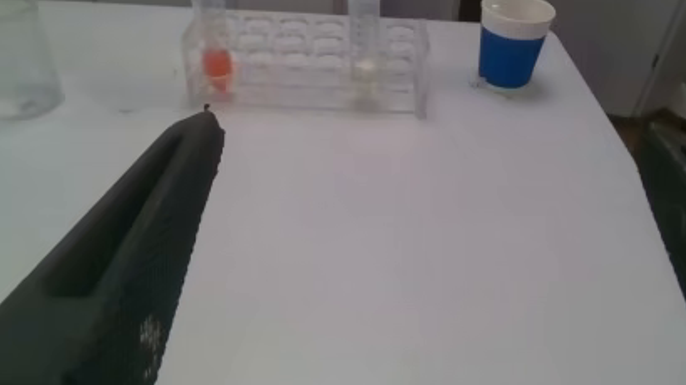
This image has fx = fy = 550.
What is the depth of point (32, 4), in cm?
47.9
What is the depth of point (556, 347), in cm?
35.2
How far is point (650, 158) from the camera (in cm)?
11.4
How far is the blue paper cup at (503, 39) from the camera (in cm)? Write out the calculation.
Real size ~ 6.3 cm
Edges: (480, 38), (542, 42)
Apparent size = sqrt((542 - 480)**2 + (42 - 38)**2) = 62 px
Depth = focal length * real size / apparent size = 550 * 6.3 / 62 = 55.9 cm
